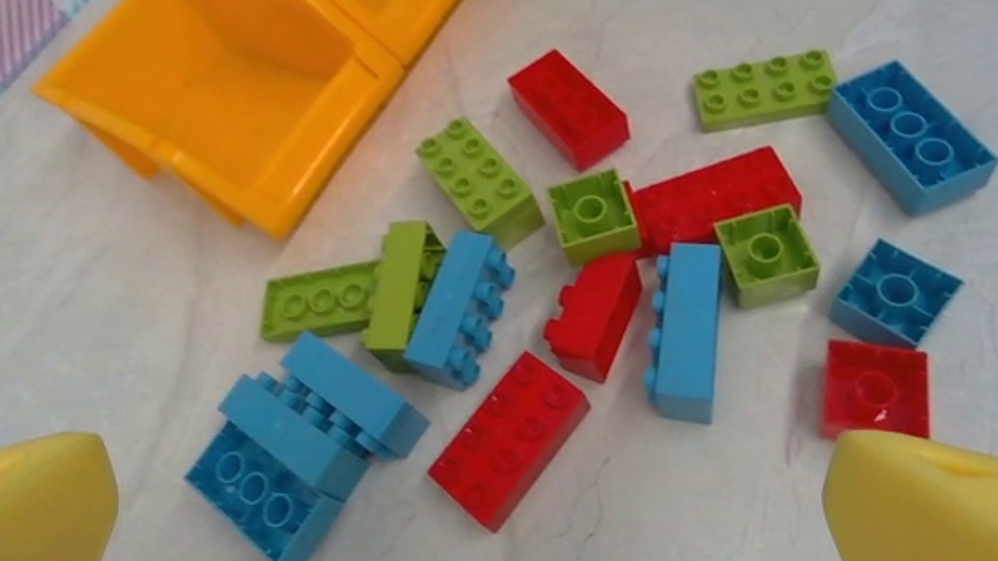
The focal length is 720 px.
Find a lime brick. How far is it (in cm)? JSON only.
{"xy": [784, 88], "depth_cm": 33.9}
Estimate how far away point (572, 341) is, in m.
0.28
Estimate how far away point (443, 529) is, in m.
0.29
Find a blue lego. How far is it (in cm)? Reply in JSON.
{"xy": [907, 139], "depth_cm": 29.5}
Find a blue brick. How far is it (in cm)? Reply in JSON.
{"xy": [450, 334], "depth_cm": 29.9}
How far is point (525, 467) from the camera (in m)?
0.27
